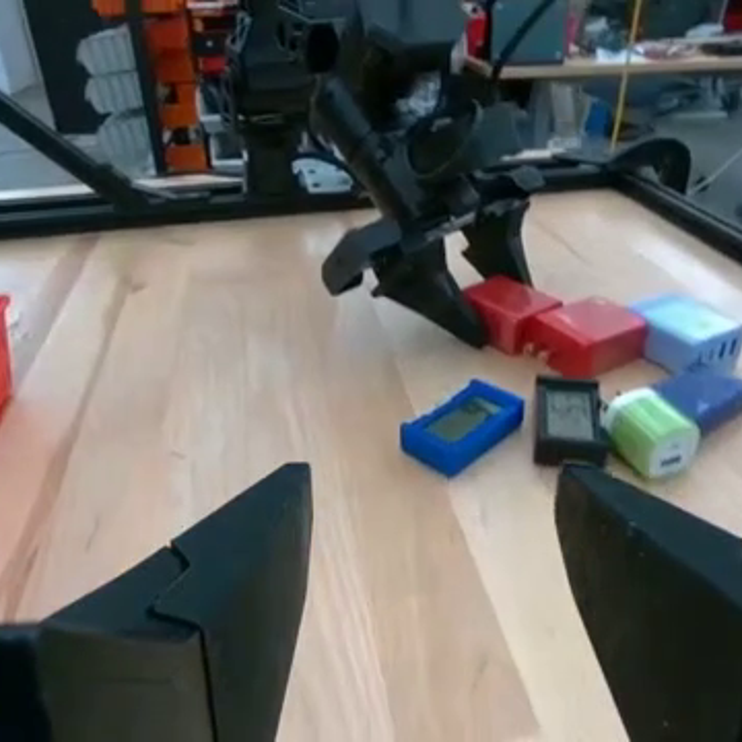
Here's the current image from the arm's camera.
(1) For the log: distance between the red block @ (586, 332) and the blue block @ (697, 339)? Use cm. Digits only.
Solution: 6.1
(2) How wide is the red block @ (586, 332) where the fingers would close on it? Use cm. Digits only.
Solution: 6.2
